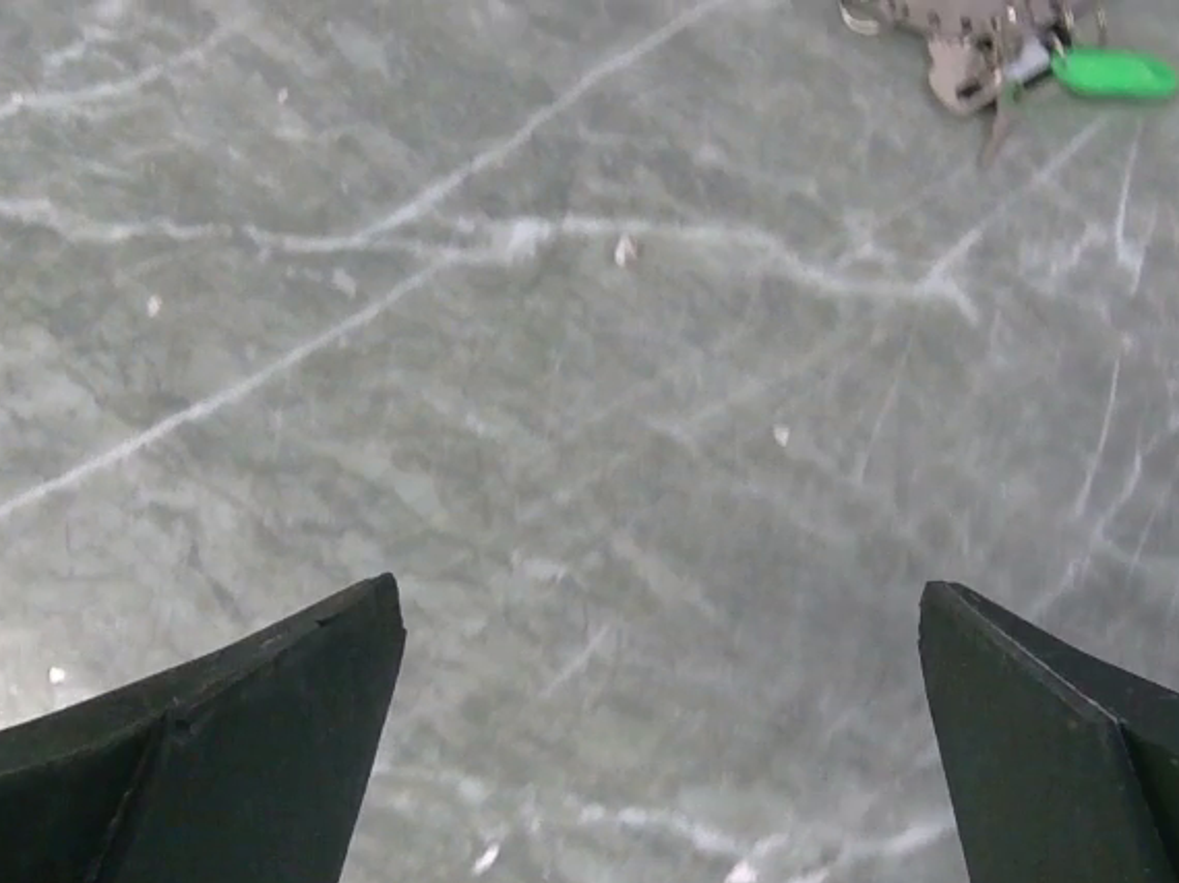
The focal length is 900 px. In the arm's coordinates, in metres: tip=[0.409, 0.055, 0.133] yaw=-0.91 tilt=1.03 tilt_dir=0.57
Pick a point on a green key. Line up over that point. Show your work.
Green key: pixel (1115, 75)
Spot straight below the gripper: (619, 615)
Error right in the picture: about 0.168 m
Error up in the picture: about 0.186 m
Picture right, in the arm's axes = (cos(yaw), sin(yaw)) = (cos(-0.91), sin(-0.91)) = (0.614, -0.790)
Picture up, in the arm's axes = (-sin(yaw), cos(yaw)) = (0.790, 0.614)
Move = error right * picture right + error up * picture up = 0.168 * (0.614, -0.790) + 0.186 * (0.790, 0.614) = (0.250, -0.019) m
Goal = tip + move = (0.409, 0.055) + (0.250, -0.019) = (0.659, 0.036) m
Length of the move = sqrt(0.250^2 + (-0.019)^2) = 0.251 m
Lined up to begin with (within 0.02 m)? 0.251 >= 0.02, so no
